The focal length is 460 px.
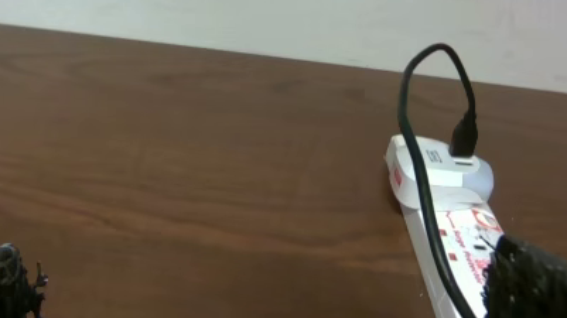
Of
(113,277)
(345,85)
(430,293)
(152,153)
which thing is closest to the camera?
(113,277)

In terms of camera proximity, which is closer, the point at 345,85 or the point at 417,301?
the point at 417,301

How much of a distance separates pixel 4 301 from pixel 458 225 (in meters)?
0.297

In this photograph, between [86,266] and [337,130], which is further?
[337,130]

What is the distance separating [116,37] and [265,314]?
17.98 inches

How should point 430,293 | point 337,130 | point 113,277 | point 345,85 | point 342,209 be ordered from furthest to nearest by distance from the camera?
point 345,85 → point 337,130 → point 342,209 → point 430,293 → point 113,277

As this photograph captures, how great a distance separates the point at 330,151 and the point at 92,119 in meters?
0.229

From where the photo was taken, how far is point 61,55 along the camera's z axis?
52.7cm

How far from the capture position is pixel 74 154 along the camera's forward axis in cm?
38.2

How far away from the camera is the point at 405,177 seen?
1.189 ft

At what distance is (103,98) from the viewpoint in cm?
46.0

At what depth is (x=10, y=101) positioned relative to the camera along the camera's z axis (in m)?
0.438

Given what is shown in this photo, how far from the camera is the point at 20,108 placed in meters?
0.428

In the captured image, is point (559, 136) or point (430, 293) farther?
point (559, 136)

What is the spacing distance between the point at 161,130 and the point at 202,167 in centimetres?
6.9

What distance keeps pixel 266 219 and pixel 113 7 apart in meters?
0.391

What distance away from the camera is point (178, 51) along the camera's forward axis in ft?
1.884

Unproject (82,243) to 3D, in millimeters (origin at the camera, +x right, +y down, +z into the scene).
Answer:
(-136, 57, 306)

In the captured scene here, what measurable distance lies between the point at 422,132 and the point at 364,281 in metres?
0.211

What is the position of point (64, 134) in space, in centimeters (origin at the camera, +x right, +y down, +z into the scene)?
(-20.0, -2.2, 40.3)

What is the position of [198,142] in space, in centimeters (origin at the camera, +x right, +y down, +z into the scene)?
(-7.8, -1.6, 41.8)

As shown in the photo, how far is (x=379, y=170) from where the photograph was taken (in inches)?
16.13

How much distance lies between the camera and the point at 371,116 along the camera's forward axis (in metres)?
0.485
